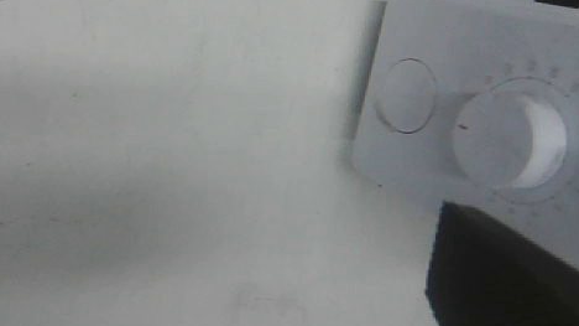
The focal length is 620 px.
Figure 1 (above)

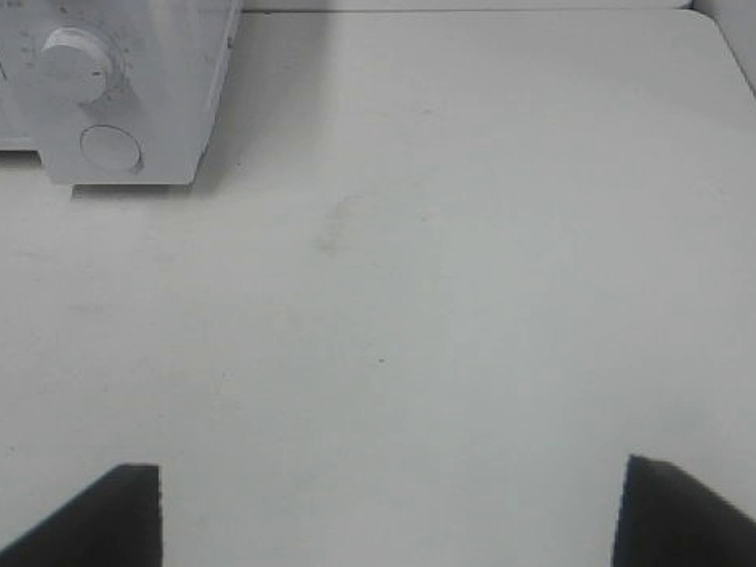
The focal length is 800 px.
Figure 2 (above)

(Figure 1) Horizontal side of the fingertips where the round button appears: right
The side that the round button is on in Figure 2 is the left.
